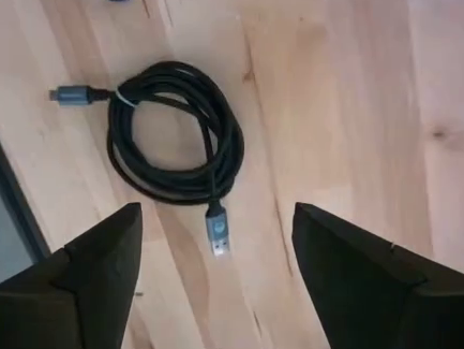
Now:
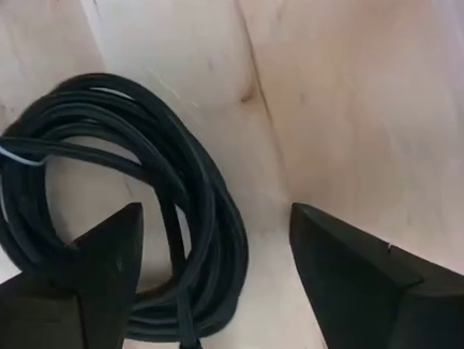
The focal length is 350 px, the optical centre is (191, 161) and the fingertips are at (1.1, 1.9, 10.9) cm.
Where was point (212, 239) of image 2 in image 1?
[228, 145]
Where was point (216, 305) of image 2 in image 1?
[225, 178]
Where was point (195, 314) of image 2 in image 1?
[217, 186]
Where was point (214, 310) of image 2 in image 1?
[224, 180]
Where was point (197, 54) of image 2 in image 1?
[222, 54]
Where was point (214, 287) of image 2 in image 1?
[227, 172]
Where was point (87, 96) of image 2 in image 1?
[172, 72]
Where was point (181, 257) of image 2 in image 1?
[211, 154]
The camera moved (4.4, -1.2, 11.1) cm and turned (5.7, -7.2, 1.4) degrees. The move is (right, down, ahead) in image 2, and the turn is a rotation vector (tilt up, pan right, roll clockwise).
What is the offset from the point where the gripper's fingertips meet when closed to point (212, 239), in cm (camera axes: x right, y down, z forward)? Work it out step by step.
In image 1: (228, 145)
Lens distortion: small
With the camera's turn undone = (228, 145) rotated by (-5.7, 7.2, -1.4) degrees = (273, 178)
Parallax in x = 273 - 212 = 61 px
Pixels from centre = 273 - 191 = 82 px
Depth = (focal length * move right - pixels from centre * move ahead) / parallax = (350 * 4.4 - 82 * 11.1) / 61 = (1540 - 910.2) / 61 = 629.8 / 61 = 10.3 cm
Right of the camera = (x - centre x) * depth / focal length = (212 - 191) * 10.3 / 350 = 0.6 cm
Down from the camera = (y - centre y) * depth / focal length = (239 - 161) * 10.3 / 350 = 2.3 cm
Offset = (right, down, depth) - fingertips = (0.6, 2.3, 10.3) - (1.1, 1.9, 10.9) = (-0.5, 0.4, -0.6) cm
If I closed now, would that point be between the fingertips? yes
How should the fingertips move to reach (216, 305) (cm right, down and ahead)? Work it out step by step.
In image 1: (225, 178)
Lens distortion: small
With the camera's turn undone = (225, 178) rotated by (-5.7, 7.2, -1.4) degrees = (272, 213)
Parallax in y = 213 - 305 = -92 px
Pixels from centre = 213 - 161 = 52 px
Depth = (focal length * move down - pixels from centre * move ahead) / parallax = (350 * (-1.2) - 52 * 11.1) / (-92) = (-420 - 577.2) / (-92) = -997.2 / (-92) = 10.8 cm
Right of the camera = (x - centre x) * depth / focal length = (216 - 191) * 10.8 / 350 = 0.8 cm
Down from the camera = (y - centre y) * depth / focal length = (305 - 161) * 10.8 / 350 = 4.4 cm
Offset = (right, down, depth) - fingertips = (0.8, 4.4, 10.8) - (1.1, 1.9, 10.9) = (-0.3, 2.5, -0.1) cm
If I closed now, would that point be between the fingertips? no
